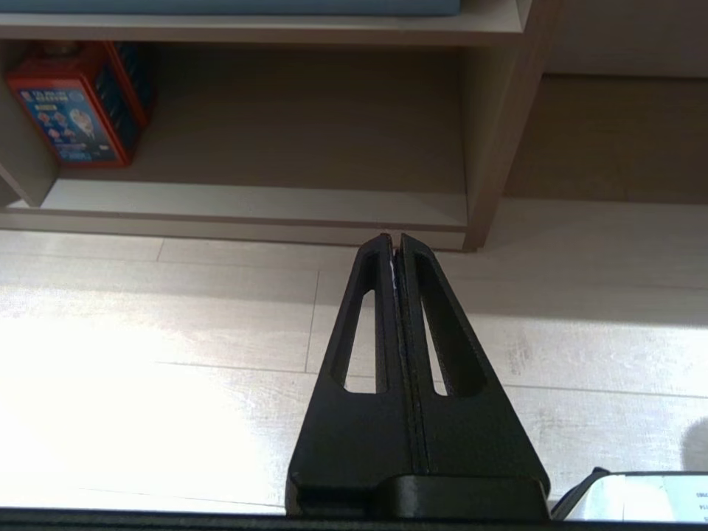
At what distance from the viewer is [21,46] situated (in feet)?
2.645

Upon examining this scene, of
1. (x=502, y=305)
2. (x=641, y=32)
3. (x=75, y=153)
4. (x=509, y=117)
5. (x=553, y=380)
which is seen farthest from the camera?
(x=641, y=32)

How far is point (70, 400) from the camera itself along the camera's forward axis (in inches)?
29.49

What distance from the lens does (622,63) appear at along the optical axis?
109.7 cm

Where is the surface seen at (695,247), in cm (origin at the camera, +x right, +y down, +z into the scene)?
(62.6, -3.3, 87.3)

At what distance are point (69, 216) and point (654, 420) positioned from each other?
1.040 meters

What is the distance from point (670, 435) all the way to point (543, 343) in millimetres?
215

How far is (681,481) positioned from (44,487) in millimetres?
794

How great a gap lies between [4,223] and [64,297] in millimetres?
216

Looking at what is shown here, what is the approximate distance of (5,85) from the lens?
0.779 metres

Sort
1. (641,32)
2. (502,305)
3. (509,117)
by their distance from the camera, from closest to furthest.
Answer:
1. (509,117)
2. (502,305)
3. (641,32)

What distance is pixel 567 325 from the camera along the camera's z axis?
0.800 metres

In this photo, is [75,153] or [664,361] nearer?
[664,361]

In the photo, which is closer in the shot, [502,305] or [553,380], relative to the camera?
[553,380]

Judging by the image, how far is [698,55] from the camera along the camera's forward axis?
3.507ft

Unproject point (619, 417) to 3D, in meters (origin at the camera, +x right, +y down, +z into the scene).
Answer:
(0.400, 0.229, 0.715)

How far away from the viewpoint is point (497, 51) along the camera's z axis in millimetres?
651

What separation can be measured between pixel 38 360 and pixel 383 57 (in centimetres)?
90.2

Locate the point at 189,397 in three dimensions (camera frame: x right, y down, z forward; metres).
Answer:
(-0.256, 0.206, 0.749)

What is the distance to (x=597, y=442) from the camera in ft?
2.283

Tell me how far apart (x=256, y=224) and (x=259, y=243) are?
2.21 inches

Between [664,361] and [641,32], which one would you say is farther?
[641,32]

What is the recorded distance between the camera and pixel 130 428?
2.374 ft
